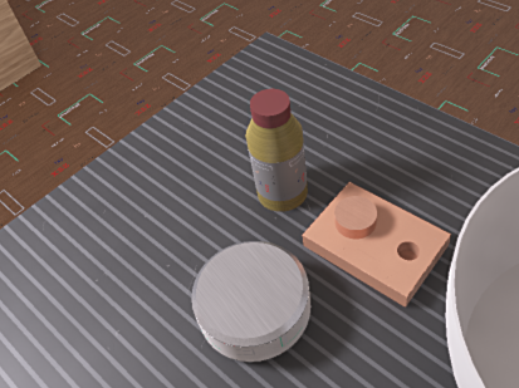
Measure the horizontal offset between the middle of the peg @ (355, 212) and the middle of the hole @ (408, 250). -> 4.8 centimeters.
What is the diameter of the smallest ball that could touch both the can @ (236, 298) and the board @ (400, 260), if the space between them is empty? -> 2.5 centimeters.
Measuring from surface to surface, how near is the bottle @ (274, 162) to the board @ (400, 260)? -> 2.7 centimeters.
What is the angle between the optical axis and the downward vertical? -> 39°.
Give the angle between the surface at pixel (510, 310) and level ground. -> 0°.
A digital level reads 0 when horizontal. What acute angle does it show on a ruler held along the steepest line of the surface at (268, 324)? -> 1°.
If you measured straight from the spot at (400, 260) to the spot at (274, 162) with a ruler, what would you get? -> 12.2 centimeters.
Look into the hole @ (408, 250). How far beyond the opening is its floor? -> 1.2 centimeters.
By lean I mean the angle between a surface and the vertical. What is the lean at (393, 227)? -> 90°.
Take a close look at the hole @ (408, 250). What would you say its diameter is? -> 1.7 centimeters.
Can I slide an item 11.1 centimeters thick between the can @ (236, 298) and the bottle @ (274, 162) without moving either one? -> No.
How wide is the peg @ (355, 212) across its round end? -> 3.4 centimeters.
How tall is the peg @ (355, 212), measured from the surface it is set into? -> 1.2 centimeters.
